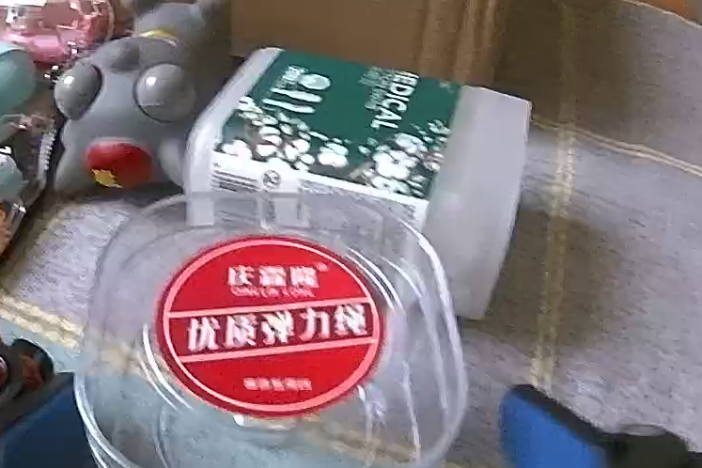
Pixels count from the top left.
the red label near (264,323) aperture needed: 0.043 meters
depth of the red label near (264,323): 0.133 meters
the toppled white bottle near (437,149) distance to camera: 0.170 meters
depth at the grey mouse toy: 0.194 meters
